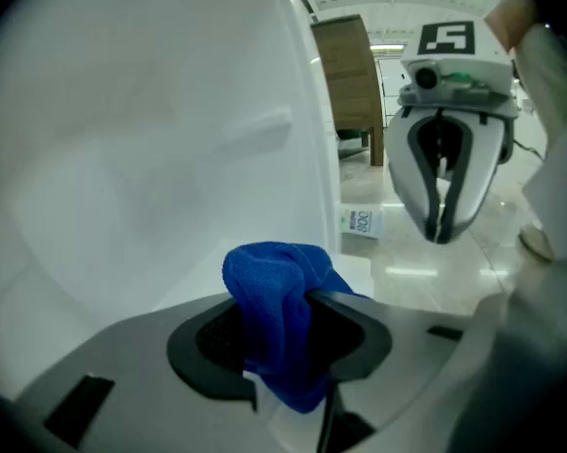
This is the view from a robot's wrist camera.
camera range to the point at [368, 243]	253 mm.
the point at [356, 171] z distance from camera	578 mm.
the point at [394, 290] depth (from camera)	172 mm.
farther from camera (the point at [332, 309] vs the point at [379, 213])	The point at [379, 213].
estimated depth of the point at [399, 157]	78 mm.
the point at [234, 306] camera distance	80 mm.
